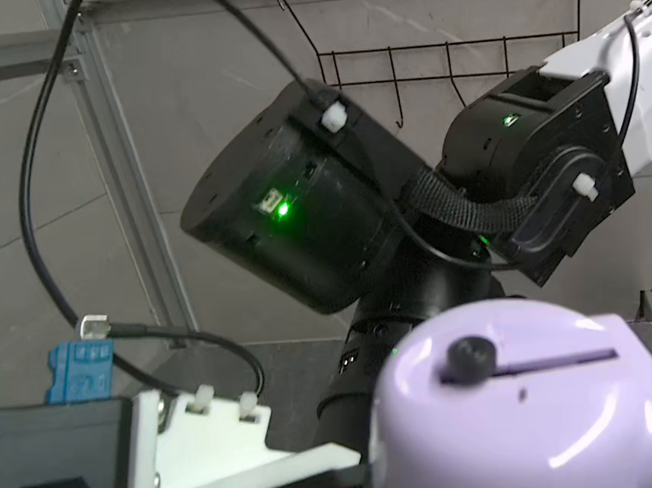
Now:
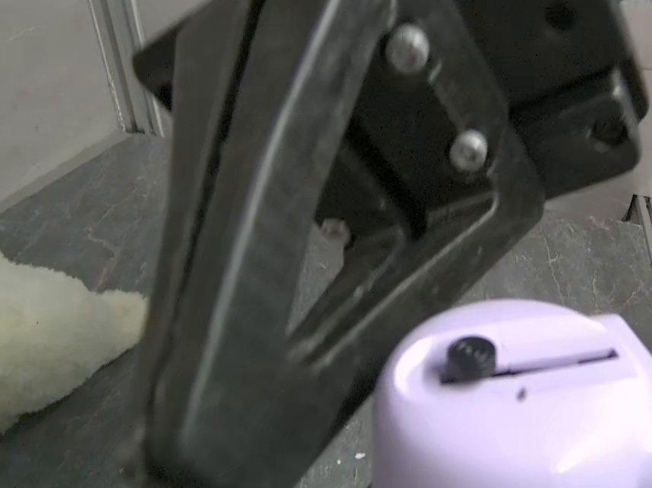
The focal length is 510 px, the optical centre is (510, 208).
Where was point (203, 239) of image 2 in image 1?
moved
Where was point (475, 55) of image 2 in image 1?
moved
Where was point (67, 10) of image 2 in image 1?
[110, 259]
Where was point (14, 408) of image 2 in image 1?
out of view
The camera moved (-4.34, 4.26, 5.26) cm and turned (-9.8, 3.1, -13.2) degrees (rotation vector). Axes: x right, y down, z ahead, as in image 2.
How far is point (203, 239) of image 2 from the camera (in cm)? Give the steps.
Same point in image 1: it moved, so can't triangulate
Depth: about 6.8 cm
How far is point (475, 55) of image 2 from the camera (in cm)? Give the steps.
Same point in image 1: it moved, so can't triangulate
Depth: about 10.7 cm
